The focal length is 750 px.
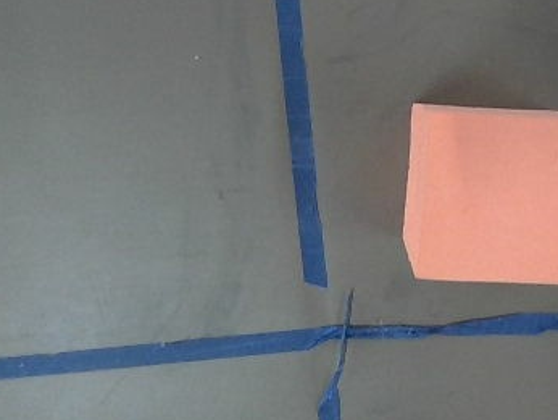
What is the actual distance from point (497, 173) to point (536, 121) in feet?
0.07

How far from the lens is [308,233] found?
32.4 centimetres

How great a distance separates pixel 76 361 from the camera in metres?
0.34

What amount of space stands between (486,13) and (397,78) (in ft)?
0.15

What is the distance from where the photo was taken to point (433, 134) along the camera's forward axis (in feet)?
0.83

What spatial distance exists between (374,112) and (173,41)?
0.287 ft

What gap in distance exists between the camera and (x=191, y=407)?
0.34m

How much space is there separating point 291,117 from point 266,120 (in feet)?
0.03

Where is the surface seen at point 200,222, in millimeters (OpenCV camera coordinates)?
(-33, 5, 326)

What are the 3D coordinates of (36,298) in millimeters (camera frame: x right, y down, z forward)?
(-104, 38, 339)

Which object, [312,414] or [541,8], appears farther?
[312,414]

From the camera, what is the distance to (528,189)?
25.5 cm

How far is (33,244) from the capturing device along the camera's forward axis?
1.097 ft

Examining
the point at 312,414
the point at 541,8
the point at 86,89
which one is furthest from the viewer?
the point at 312,414

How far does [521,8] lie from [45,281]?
0.761ft

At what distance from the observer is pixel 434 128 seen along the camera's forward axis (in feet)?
0.83

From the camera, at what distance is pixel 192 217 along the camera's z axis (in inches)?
12.84

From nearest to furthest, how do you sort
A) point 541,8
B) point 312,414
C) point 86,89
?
point 541,8 < point 86,89 < point 312,414

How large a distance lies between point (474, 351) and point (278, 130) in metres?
0.13

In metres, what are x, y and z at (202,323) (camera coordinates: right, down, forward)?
(-0.033, 0.050, 0.335)

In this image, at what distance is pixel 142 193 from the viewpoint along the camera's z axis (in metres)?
0.33

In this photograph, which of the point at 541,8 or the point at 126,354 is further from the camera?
the point at 126,354
